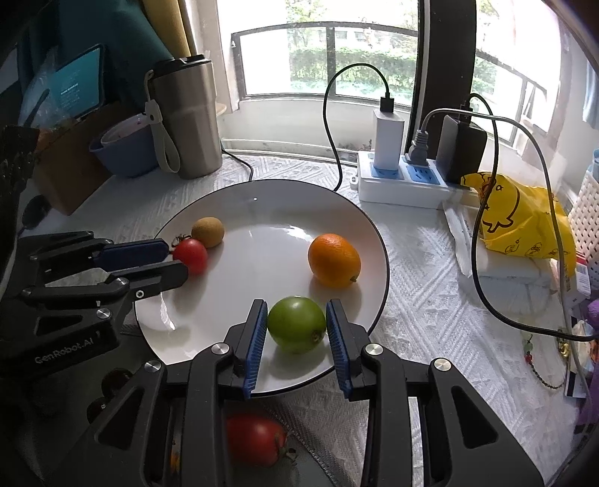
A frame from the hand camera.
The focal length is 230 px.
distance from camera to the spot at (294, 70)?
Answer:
The camera is 1.384 m from the spot at (294, 70).
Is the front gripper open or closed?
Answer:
The front gripper is open, with its two fingers apart.
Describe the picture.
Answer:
Black robotic grippers reach over a white plate of small round produce on a white cloth by a window, with a tumbler, a power strip and cables nearby.
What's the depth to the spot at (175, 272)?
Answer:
The spot at (175, 272) sits about 0.129 m away.
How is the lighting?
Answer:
Bright daylight comes through the window, which looks overexposed in places.
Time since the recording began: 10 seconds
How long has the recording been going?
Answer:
10 seconds
